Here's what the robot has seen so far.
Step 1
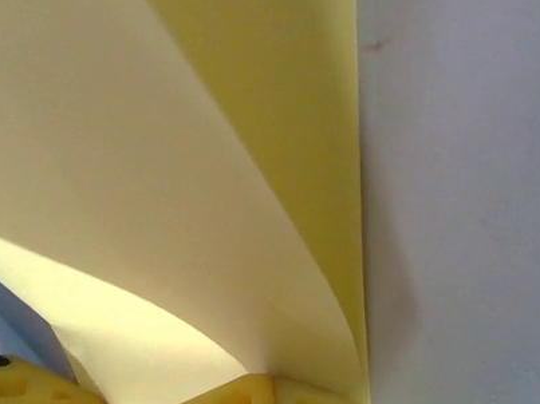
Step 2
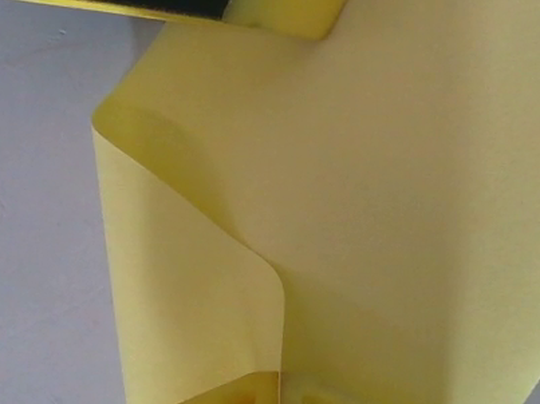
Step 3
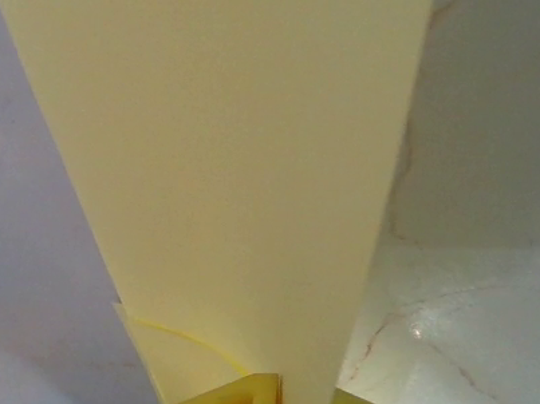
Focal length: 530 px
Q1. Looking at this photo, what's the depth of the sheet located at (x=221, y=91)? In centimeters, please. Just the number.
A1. 9.1

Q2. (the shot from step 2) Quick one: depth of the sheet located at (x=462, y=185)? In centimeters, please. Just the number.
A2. 9.1

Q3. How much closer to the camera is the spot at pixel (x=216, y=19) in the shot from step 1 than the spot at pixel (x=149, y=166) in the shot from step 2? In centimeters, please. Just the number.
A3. 5.5

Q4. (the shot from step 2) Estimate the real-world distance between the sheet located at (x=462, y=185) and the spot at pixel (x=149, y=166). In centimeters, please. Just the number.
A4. 6.4

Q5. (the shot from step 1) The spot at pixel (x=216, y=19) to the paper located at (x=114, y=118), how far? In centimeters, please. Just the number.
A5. 2.5

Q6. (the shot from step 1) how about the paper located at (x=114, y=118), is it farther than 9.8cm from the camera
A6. no

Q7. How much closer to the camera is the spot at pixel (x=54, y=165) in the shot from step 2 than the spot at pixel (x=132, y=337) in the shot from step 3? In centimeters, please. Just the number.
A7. 2.3

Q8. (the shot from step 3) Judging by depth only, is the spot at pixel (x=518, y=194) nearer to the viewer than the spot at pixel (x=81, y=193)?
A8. yes

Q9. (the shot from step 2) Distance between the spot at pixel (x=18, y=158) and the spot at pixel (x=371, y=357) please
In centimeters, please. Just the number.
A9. 9.6

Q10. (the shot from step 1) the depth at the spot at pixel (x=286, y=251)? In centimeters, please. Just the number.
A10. 7.2

